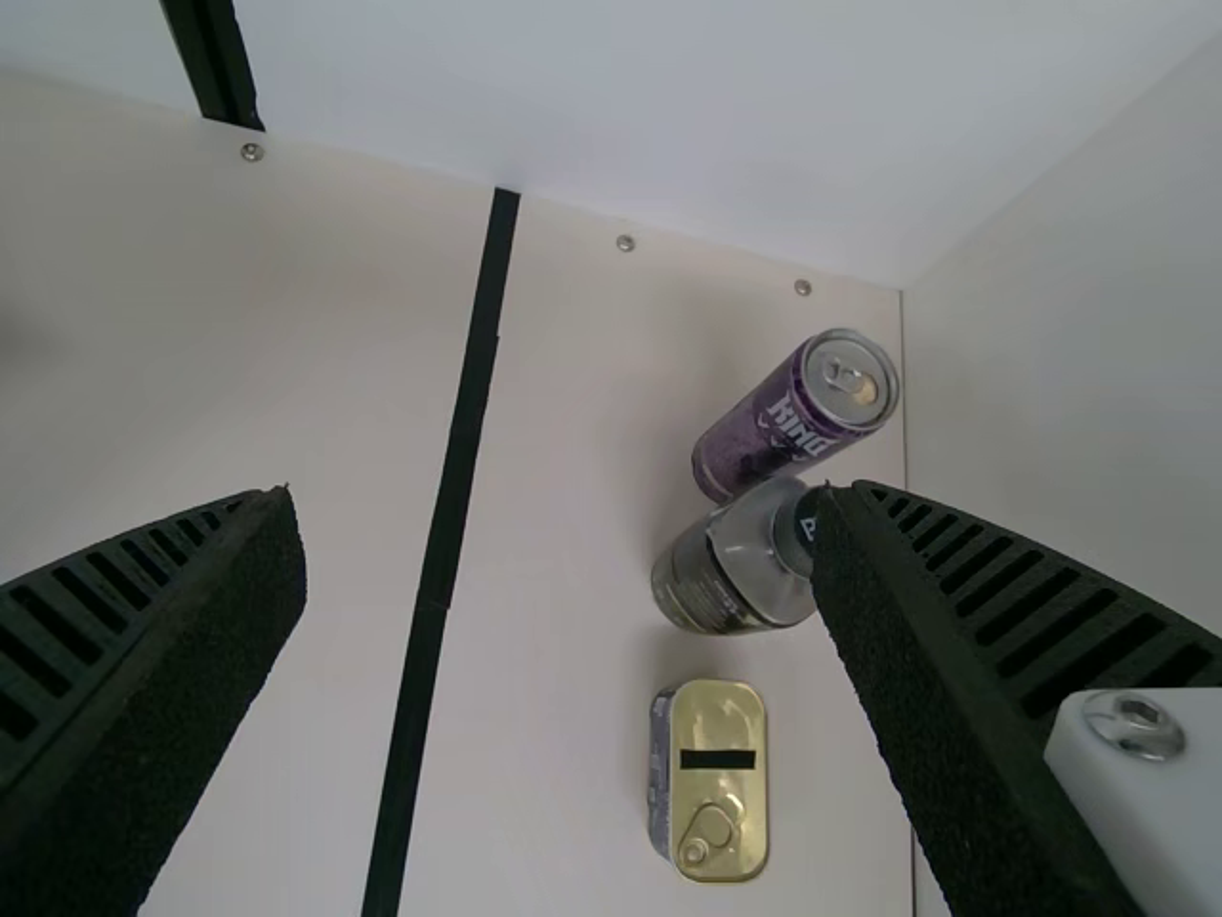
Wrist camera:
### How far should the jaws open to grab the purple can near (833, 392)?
5.1cm

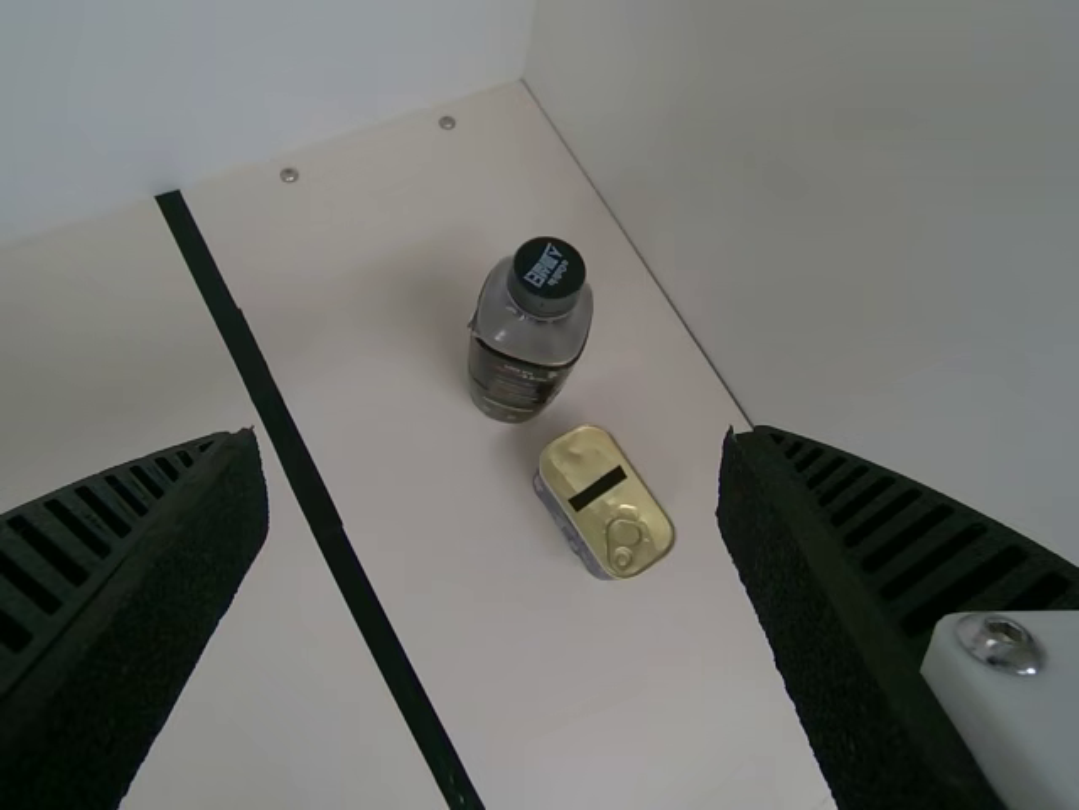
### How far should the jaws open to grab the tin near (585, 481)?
6.1cm

